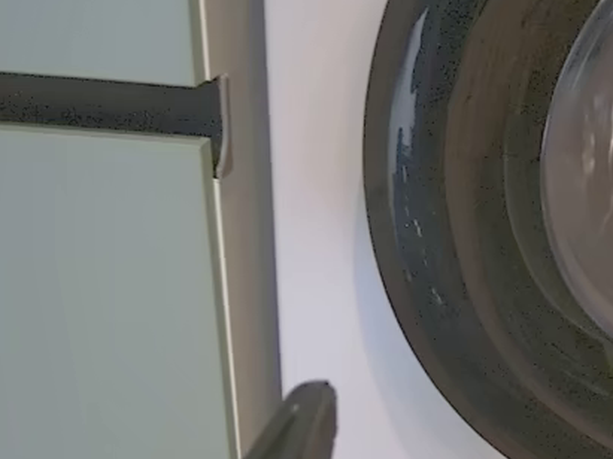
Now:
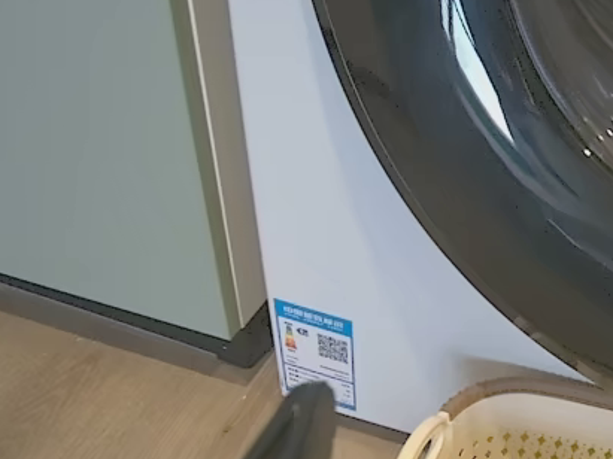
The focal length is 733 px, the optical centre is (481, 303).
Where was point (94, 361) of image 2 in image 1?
out of view
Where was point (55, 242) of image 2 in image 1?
out of view
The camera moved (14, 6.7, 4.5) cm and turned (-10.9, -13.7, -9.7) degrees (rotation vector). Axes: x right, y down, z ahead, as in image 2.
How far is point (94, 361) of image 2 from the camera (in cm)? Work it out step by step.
Same point in image 1: out of view, so can't triangulate
Depth ≈ 70.2 cm
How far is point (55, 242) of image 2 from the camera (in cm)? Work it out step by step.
Same point in image 1: out of view, so can't triangulate
Depth ≈ 59.0 cm
